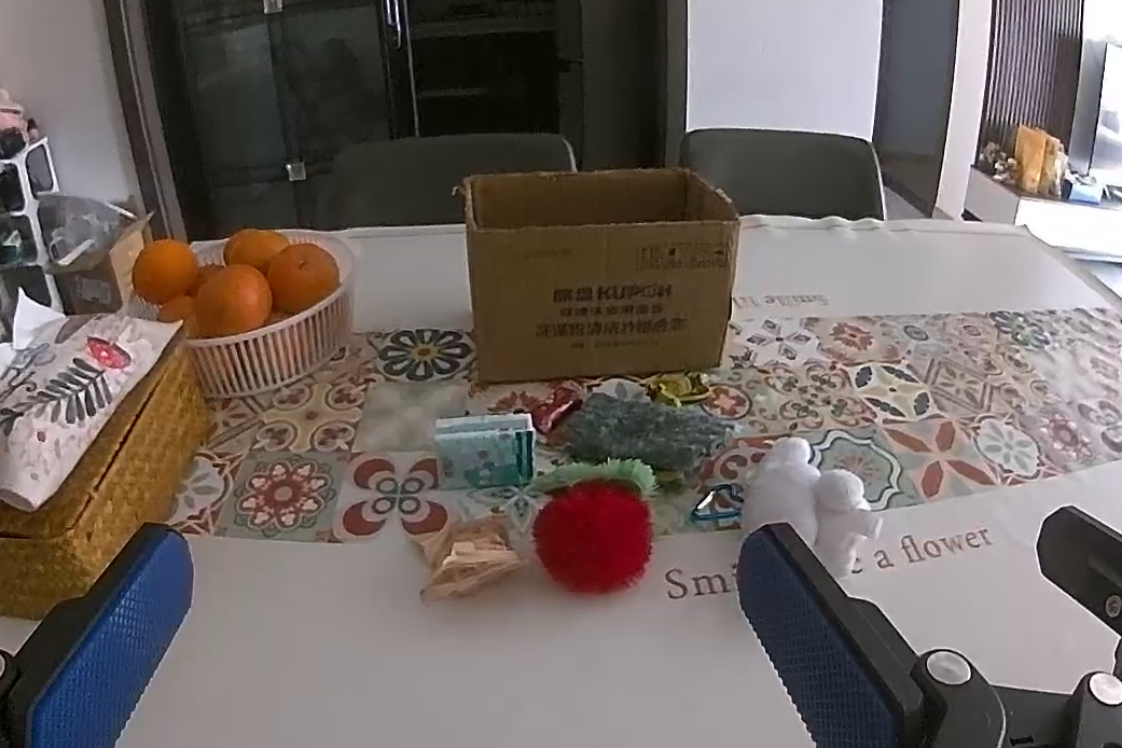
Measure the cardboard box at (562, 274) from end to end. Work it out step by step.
Actual size ≈ 23.0 cm
Edge pixels: (470, 279), (734, 267)
Size in pixels = √((734 - 470)² + (279 - 267)²) = 264 px
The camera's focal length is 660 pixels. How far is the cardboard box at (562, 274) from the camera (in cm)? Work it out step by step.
Depth = focal length · actual size / size in pixels = 660 · 23.0 / 264 = 57.5 cm
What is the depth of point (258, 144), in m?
1.845
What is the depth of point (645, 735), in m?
0.313
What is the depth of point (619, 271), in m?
0.543
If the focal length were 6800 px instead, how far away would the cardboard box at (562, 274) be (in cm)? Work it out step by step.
Depth = focal length · actual size / size in pixels = 6800 · 23.0 / 264 = 592.4 cm
